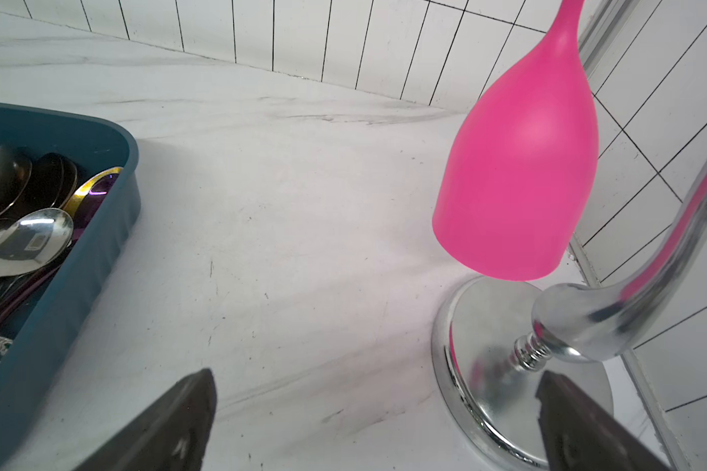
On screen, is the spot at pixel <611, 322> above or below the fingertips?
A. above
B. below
A

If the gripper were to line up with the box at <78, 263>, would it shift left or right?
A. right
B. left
B

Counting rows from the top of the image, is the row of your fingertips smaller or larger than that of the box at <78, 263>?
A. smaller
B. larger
B

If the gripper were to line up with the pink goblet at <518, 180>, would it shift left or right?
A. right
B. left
A

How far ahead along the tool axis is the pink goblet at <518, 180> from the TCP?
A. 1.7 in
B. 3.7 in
B

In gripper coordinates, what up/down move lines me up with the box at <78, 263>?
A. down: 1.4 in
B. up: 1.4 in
A

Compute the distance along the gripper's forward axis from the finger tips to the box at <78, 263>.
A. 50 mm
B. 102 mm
B

